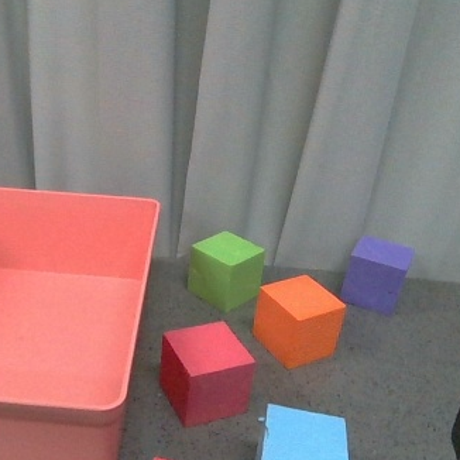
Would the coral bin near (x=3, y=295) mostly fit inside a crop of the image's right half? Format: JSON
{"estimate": "no"}
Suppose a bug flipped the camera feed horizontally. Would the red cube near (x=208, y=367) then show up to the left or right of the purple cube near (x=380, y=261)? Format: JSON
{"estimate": "right"}
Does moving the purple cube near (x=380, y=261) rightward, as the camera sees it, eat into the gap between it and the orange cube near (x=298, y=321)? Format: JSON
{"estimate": "no"}
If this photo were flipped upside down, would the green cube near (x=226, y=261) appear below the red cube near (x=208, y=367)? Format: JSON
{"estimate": "yes"}
